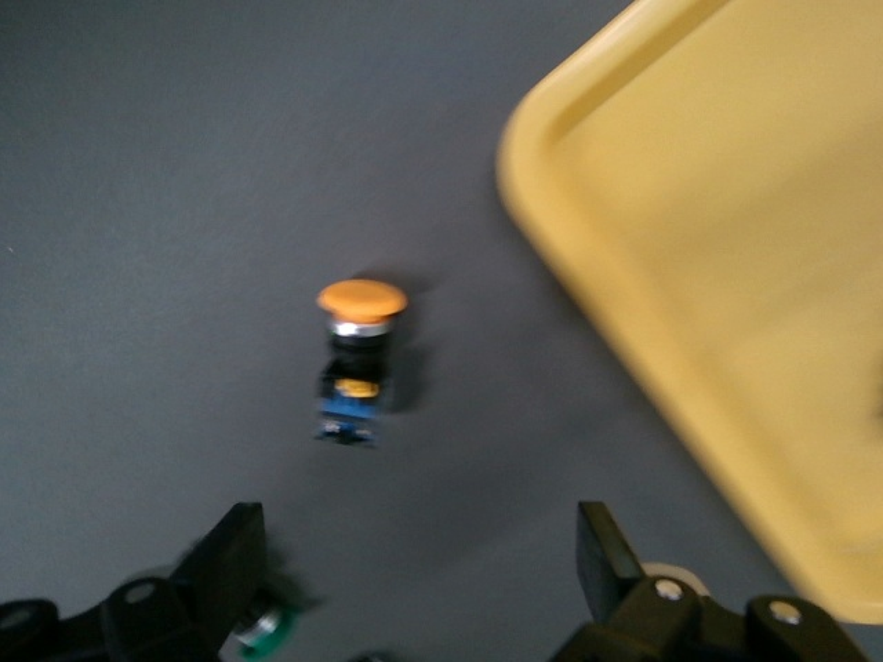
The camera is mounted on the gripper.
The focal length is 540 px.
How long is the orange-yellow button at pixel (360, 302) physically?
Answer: ~42 mm
